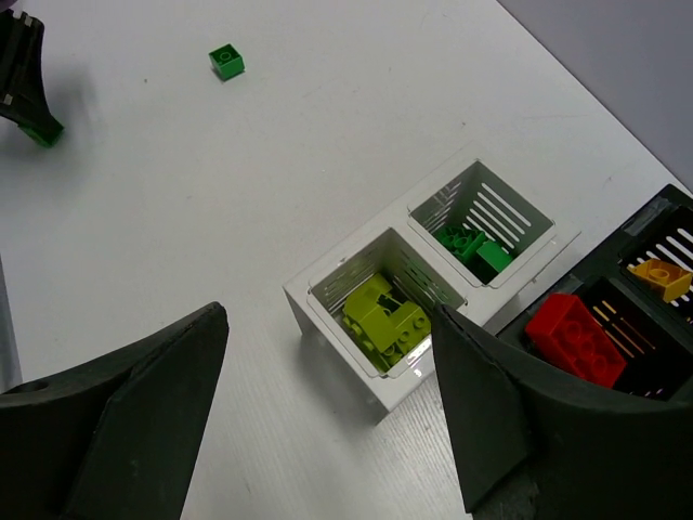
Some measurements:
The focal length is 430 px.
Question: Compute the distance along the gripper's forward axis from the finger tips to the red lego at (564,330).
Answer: 1.8in

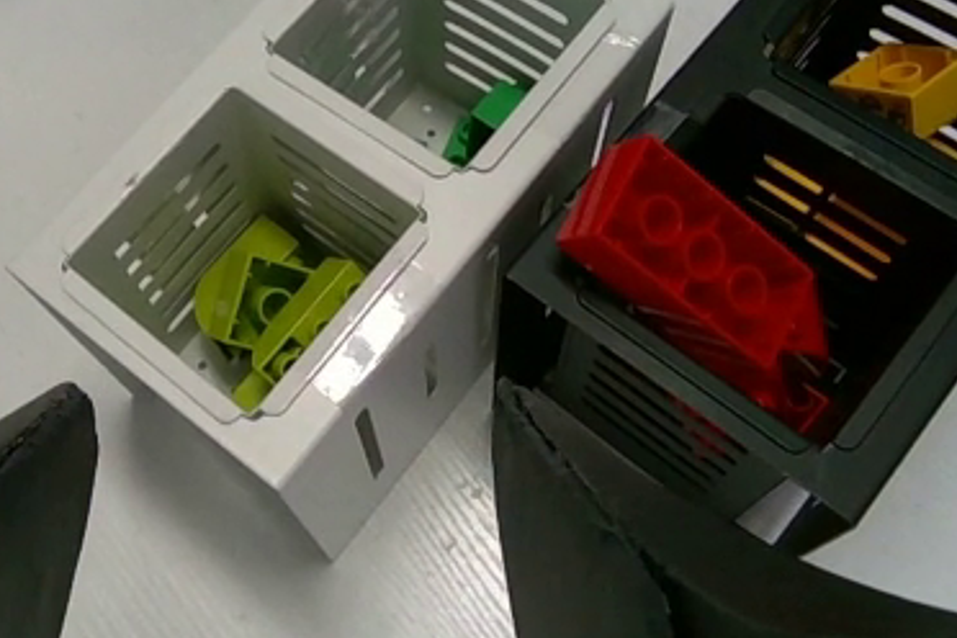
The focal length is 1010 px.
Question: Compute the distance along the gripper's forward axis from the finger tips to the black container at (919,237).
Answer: 4.3in

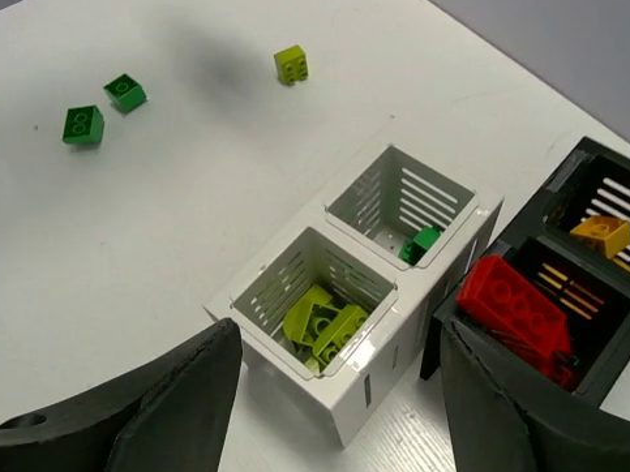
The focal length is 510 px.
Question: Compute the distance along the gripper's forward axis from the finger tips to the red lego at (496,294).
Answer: 3.9in

